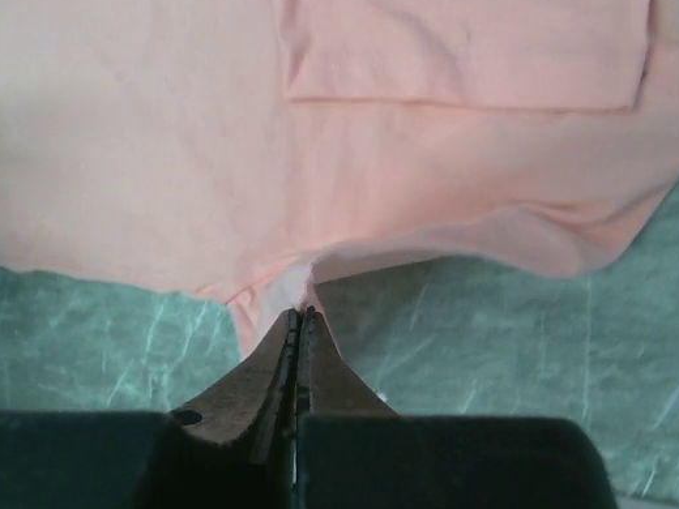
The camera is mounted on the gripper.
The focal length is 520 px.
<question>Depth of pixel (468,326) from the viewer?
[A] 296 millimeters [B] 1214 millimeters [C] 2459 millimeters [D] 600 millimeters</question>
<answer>[A] 296 millimeters</answer>
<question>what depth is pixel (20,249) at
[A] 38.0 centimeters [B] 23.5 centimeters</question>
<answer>[A] 38.0 centimeters</answer>
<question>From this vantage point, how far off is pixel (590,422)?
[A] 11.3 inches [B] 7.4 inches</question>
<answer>[A] 11.3 inches</answer>
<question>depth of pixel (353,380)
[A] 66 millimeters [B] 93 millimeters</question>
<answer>[B] 93 millimeters</answer>
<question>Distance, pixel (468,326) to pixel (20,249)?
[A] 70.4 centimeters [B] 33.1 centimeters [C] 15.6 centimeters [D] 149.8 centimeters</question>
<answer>[B] 33.1 centimeters</answer>
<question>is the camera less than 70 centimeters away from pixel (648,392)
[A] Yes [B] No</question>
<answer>[A] Yes</answer>
